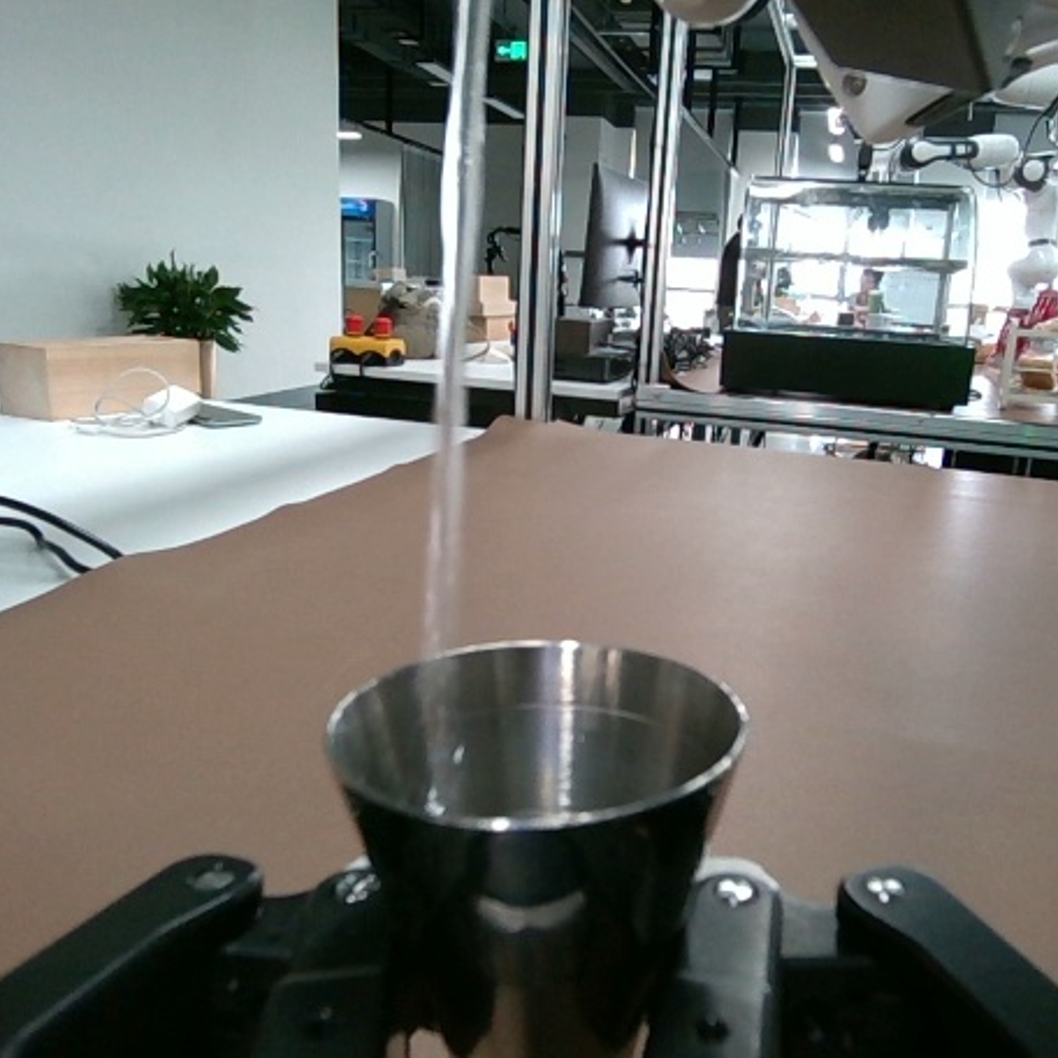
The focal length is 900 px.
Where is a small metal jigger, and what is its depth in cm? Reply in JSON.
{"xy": [537, 785], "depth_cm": 17.3}
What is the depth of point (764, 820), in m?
0.356
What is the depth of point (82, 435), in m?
1.053
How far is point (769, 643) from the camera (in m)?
0.533
